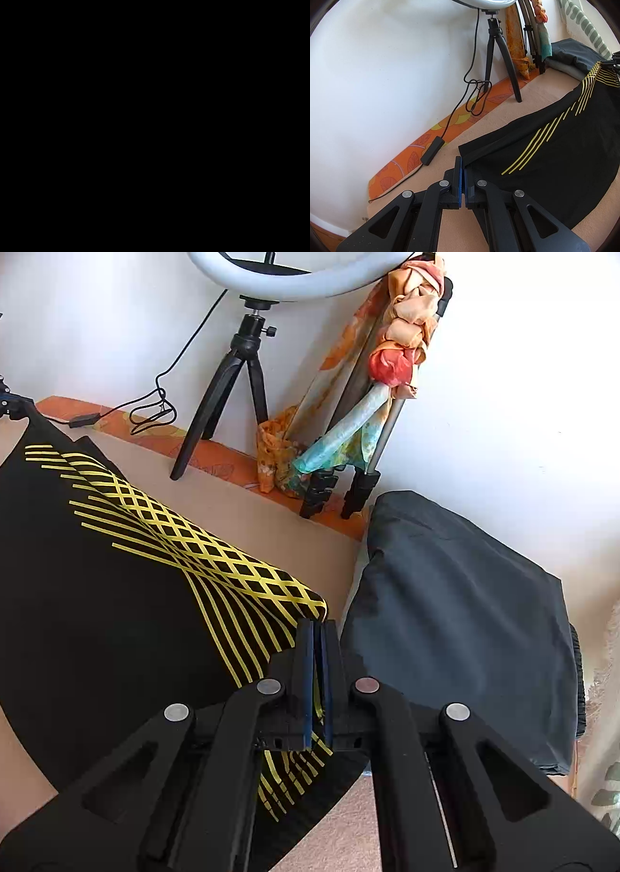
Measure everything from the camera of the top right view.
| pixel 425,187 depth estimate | 21 cm |
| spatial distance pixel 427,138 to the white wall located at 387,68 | 20 cm |
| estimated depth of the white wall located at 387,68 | 18 cm |
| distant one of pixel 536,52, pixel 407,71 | Pixel 536,52 |
